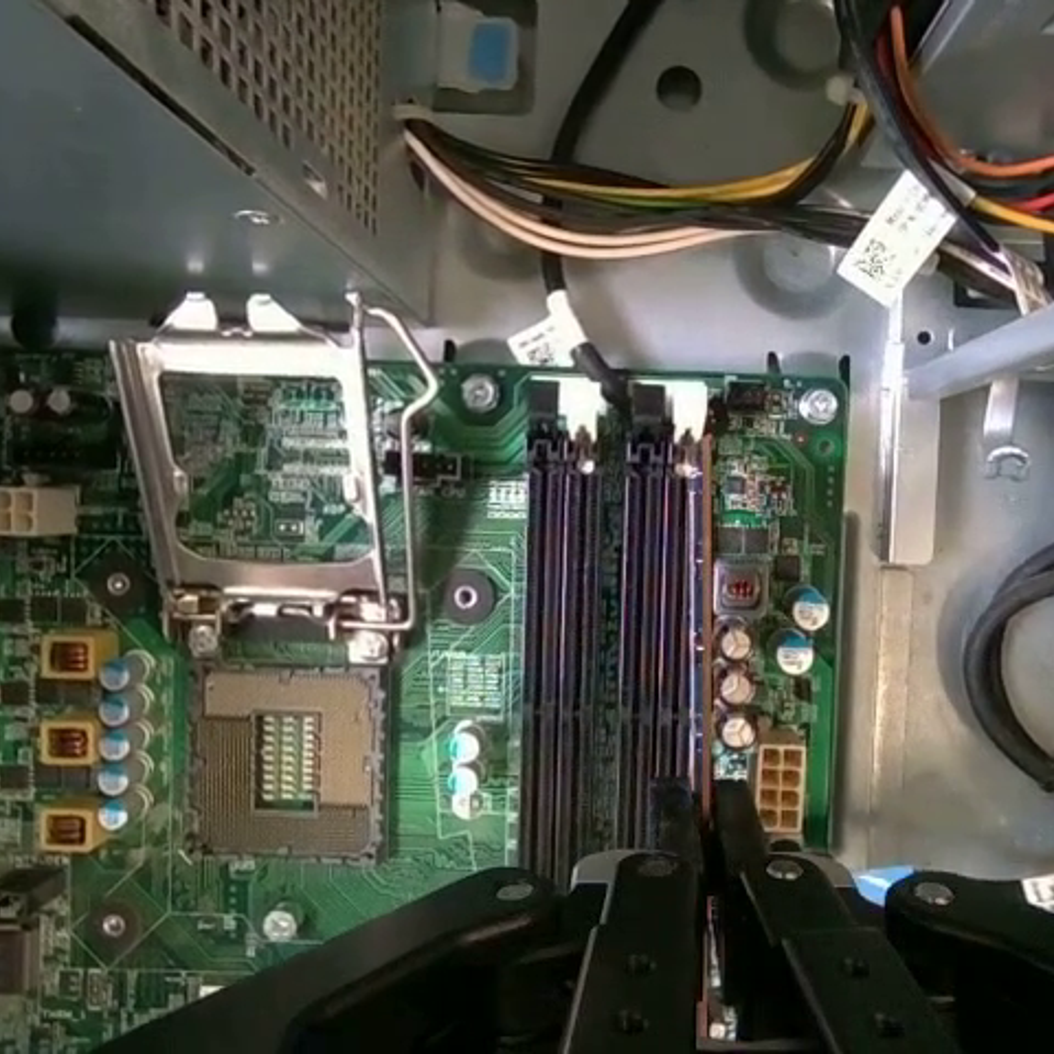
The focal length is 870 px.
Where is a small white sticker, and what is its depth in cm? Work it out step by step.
Pixel: (912, 220)
Edge pixels: (871, 221), (924, 259)
Size in the image = sqrt((924 - 871)^2 + (259 - 221)^2) = 65 px
True size ≈ 1.2 cm
Distance from the camera = focal length * true size / size in the image = 870 * 1.2 / 65 = 16.1 cm
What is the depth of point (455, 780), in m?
0.187
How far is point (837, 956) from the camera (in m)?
0.088
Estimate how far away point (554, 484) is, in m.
0.179
